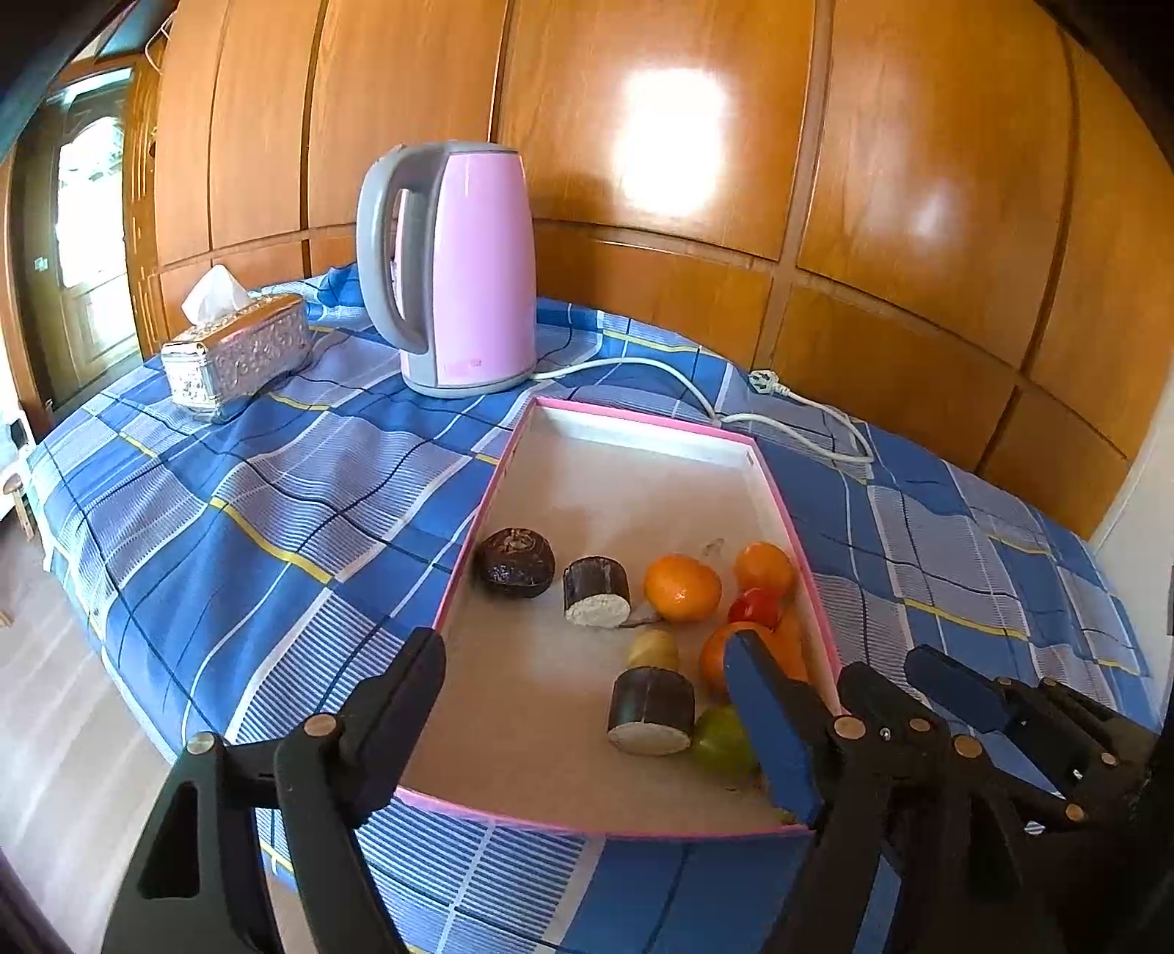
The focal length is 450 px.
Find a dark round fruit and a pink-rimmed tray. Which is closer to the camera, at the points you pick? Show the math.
Dark round fruit: at (515, 561), depth ≈ 22.0 cm
Pink-rimmed tray: at (646, 425), depth ≈ 35.4 cm
Compare the depths: 22.0 < 35.4
Closer: dark round fruit
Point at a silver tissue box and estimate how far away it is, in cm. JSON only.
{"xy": [235, 352], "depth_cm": 35.0}
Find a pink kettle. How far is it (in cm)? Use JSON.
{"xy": [456, 265], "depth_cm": 32.8}
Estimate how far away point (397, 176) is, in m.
0.245
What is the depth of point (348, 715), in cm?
7.3
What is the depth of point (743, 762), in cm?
15.5
